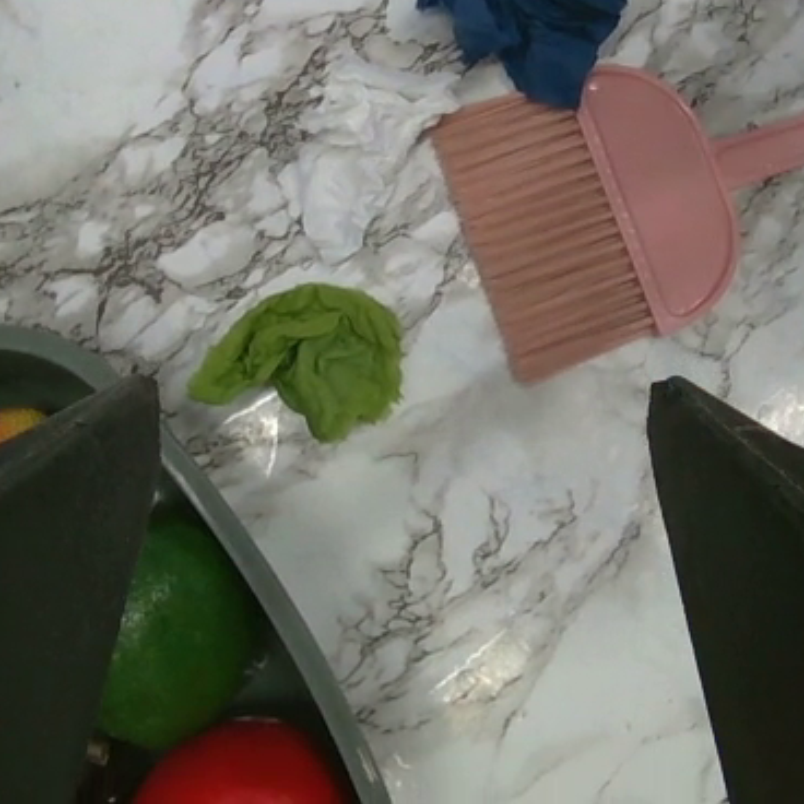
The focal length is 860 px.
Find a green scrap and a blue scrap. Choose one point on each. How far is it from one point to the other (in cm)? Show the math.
Green scrap: pixel (320, 341), depth ≈ 33.5 cm
Blue scrap: pixel (534, 3), depth ≈ 36.4 cm
Offset across the image ≈ 16.7 cm
Depth offset = 36.4 - 33.5 = 2.9 cm
Total distance = sqrt(offset across the image^2 + depth offset^2) = sqrt(16.7^2 + 2.9^2) = 16.9 cm
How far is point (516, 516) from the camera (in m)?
0.34
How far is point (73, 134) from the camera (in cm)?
35.4
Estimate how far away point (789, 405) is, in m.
0.36
